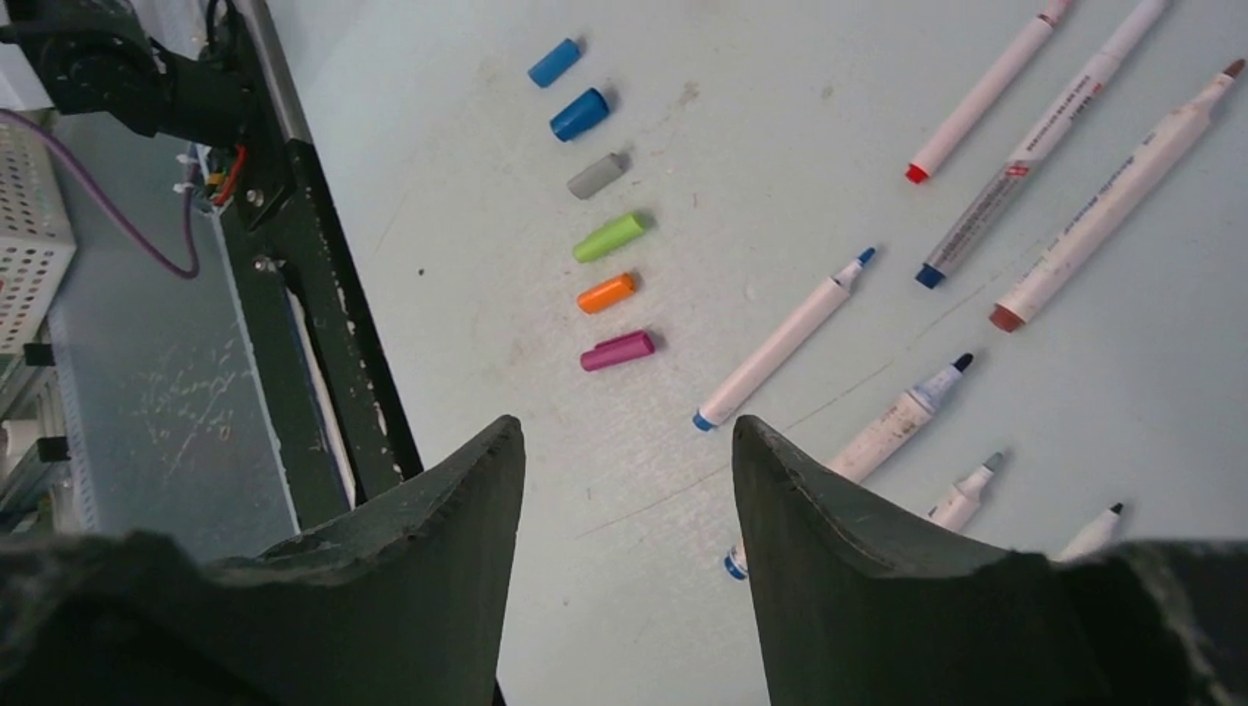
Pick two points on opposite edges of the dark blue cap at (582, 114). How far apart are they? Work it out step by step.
Physical size ≈ 3.4 cm
Edge pixels: (555, 135), (604, 98)
Size in the image = √((604 - 555)² + (135 - 98)²) = 61 px
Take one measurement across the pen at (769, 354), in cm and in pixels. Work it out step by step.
Physical size ≈ 11.2 cm
Edge pixels: (697, 427), (875, 249)
Size in the image = √((875 - 697)² + (427 - 249)²) = 252 px
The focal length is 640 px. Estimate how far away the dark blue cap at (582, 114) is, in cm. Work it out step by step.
Distance = focal length · physical size / size in the image = 640 · 3.4 / 61 = 35.7 cm
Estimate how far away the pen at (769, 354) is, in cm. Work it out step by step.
Distance = focal length · physical size / size in the image = 640 · 11.2 / 252 = 28.4 cm
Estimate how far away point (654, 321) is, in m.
0.328
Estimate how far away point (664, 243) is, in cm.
32.7
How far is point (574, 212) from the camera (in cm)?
35.8
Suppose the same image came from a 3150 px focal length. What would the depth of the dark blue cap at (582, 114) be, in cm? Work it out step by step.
Distance = focal length · physical size / size in the image = 3150 · 3.4 / 61 = 175.6 cm
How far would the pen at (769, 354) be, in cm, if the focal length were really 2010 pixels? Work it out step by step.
Distance = focal length · physical size / size in the image = 2010 · 11.2 / 252 = 89.3 cm
